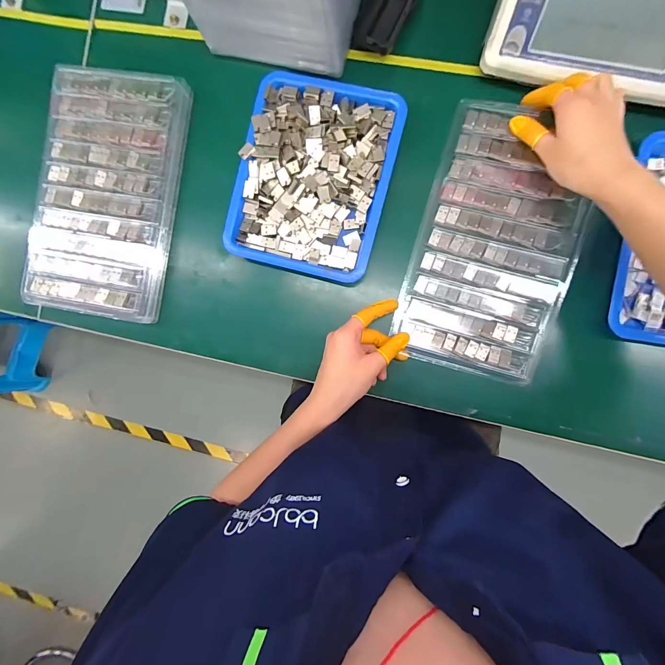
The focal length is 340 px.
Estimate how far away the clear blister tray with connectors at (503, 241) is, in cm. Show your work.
Endpoints: (518, 105), (439, 364)
True size ≈ 30.7 cm
Size in the image = √((518 − 439)² + (364 − 105)²) = 271 px
Depth = focal length × true size ÷ size in the image = 340 × 30.7 ÷ 271 = 38.5 cm
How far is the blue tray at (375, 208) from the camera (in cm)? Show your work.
Endpoints: (335, 81), (287, 270)
True size ≈ 23.0 cm
Size in the image = √((335 − 287)² + (270 − 81)²) = 195 px
Depth = focal length × true size ÷ size in the image = 340 × 23.0 ÷ 195 = 40.1 cm
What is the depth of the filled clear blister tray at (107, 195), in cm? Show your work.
Endpoints: (126, 72), (88, 314)
True size ≈ 30.6 cm
Size in the image = √((126 − 88)² + (314 − 72)²) = 245 px
Depth = focal length × true size ÷ size in the image = 340 × 30.6 ÷ 245 = 42.5 cm
